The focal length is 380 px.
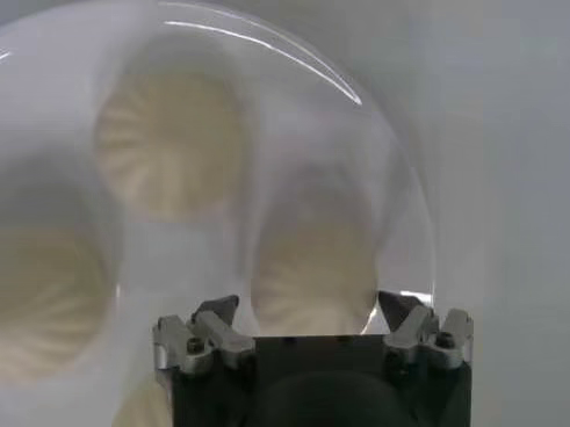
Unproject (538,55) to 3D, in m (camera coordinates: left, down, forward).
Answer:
(-0.189, -0.118, 0.277)

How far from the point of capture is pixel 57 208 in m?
0.224

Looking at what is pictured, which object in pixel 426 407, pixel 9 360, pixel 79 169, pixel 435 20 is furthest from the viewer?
pixel 435 20

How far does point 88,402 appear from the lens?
231 millimetres

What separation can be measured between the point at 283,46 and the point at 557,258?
0.259 m

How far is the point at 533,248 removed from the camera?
28.4 centimetres

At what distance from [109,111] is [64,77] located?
0.035 metres

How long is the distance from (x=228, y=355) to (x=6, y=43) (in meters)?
0.191

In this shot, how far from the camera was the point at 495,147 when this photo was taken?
0.275m

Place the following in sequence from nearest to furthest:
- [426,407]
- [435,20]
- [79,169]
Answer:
[426,407] < [79,169] < [435,20]

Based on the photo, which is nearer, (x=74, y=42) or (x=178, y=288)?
(x=74, y=42)

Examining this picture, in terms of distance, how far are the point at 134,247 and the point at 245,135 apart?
3.79 inches

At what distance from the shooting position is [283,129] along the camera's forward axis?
242 millimetres

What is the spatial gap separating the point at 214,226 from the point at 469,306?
0.195 meters

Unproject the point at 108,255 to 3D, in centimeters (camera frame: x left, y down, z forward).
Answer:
(10.5, 2.5, 23.1)

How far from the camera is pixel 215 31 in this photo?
21.9 centimetres

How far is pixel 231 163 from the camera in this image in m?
0.218

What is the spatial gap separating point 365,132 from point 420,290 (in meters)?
0.111

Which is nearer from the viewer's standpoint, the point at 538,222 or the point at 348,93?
the point at 348,93

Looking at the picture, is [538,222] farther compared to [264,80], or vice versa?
[538,222]

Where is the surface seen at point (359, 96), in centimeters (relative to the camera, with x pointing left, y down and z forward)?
(-4.6, -7.2, 23.5)

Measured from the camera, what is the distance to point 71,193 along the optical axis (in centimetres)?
22.5

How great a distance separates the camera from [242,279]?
247 millimetres
